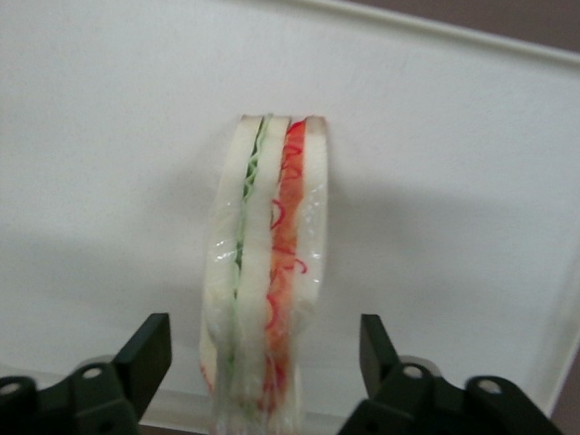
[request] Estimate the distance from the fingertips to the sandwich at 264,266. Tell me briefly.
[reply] 3.1 centimeters, roughly.
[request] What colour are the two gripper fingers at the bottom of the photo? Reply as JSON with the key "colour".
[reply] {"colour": "black"}
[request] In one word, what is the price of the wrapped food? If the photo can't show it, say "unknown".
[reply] Unknown
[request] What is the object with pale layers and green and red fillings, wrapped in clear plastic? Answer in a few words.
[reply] A wrapped sandwich
